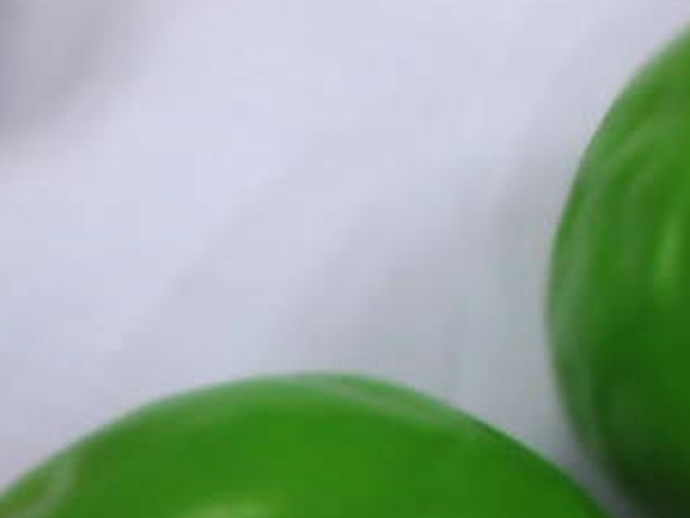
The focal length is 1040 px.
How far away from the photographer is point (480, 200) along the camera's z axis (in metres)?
0.181

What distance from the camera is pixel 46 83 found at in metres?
0.195

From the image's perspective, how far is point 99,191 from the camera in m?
0.190

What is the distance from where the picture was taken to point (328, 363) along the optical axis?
0.178m

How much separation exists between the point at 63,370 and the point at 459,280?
0.231 feet

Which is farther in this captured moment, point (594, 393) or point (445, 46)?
point (445, 46)

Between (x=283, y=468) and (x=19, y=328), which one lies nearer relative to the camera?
(x=283, y=468)

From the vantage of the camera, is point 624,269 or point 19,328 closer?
point 624,269

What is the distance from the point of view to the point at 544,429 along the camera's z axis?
0.172 m

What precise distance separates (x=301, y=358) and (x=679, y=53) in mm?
84

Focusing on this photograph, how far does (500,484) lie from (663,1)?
121 millimetres

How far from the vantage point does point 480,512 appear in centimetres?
8.9

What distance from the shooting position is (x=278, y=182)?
0.186m

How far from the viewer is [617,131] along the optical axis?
0.134 meters

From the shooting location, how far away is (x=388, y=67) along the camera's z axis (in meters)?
0.188

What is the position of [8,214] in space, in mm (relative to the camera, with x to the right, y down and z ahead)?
(-60, -8, 191)

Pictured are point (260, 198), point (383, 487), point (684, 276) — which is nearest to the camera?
point (383, 487)

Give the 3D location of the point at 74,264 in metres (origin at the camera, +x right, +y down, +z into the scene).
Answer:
(-0.048, 0.001, 0.187)

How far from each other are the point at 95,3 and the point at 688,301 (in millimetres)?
131

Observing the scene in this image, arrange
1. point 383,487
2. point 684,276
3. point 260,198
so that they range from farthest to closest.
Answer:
1. point 260,198
2. point 684,276
3. point 383,487

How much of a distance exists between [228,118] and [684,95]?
9.3 centimetres

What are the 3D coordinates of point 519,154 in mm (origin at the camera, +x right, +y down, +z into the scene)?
(31, -18, 182)

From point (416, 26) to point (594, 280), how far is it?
7.9 cm
